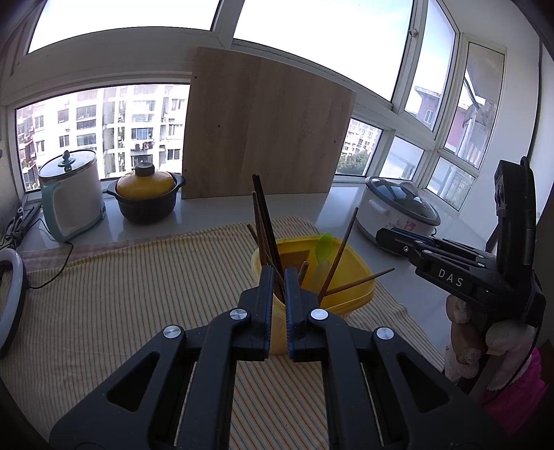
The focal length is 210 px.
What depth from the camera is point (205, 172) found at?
0.55 metres

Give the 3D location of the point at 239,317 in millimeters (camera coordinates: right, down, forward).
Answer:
(-15, 39, 76)

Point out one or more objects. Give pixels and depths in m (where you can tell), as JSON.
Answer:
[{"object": "yellow utensil holder", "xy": [350, 277]}, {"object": "pale kettle", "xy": [71, 194]}, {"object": "large wooden board", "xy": [263, 131], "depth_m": 0.570}, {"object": "green spoon", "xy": [324, 244], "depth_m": 0.296}, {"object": "yellow-lidded black pot", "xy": [145, 197], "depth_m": 0.390}]

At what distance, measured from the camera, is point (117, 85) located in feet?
1.17

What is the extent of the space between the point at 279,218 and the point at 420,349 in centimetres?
47.4

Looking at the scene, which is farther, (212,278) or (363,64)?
(363,64)

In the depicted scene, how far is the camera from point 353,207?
30.79 inches

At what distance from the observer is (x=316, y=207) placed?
2.318 feet

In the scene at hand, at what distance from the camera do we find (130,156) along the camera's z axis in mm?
502

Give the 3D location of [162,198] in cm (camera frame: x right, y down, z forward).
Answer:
(-24.8, -4.4, 41.0)

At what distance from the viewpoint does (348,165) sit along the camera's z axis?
1.01 meters

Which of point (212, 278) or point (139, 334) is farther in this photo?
point (212, 278)

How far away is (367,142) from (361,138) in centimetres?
6.5

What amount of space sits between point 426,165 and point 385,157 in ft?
2.40

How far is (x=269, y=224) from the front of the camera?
249 mm

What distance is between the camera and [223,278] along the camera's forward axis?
0.36 metres

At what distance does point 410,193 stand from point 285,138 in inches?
16.39

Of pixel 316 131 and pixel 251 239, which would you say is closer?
pixel 251 239
